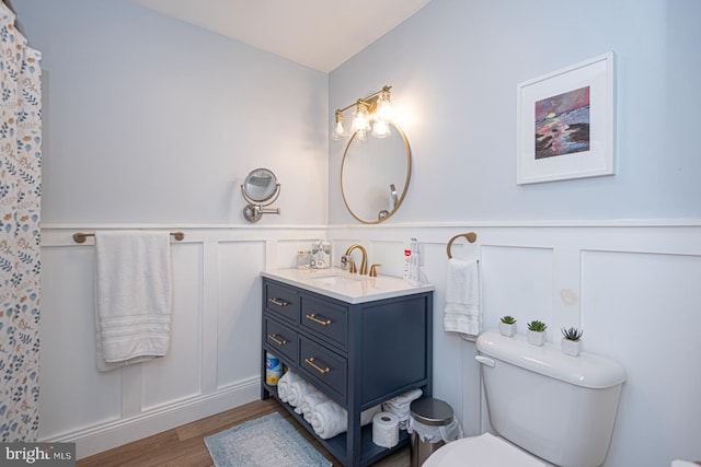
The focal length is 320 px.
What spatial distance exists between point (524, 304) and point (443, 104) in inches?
41.3

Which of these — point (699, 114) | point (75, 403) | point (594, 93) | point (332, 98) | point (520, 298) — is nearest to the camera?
point (699, 114)

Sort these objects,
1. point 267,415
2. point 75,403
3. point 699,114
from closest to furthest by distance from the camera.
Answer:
point 699,114
point 75,403
point 267,415

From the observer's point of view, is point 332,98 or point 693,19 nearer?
point 693,19

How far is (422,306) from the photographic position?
5.38 feet

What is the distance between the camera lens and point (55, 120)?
1542 mm

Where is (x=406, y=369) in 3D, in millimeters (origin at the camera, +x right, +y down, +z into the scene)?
(276, 665, 1567)

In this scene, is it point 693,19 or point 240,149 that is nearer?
point 693,19

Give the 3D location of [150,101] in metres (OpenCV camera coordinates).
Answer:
(-1.12, -0.74, 1.79)

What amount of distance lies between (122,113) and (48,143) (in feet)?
1.17

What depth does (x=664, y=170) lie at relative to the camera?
1.00 metres

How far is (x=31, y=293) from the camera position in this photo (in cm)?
125

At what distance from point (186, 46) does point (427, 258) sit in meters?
1.87

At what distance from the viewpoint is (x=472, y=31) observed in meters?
1.53

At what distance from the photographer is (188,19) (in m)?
1.87

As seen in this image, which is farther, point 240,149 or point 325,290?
point 240,149

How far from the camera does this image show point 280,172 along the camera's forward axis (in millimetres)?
2264

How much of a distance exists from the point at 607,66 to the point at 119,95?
7.21 feet

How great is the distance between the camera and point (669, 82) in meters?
1.00

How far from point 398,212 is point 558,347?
3.36ft

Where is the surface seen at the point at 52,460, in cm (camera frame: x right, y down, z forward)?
(-124, 95, 133)

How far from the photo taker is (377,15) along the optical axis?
1.83 metres

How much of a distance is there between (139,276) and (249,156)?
962 mm
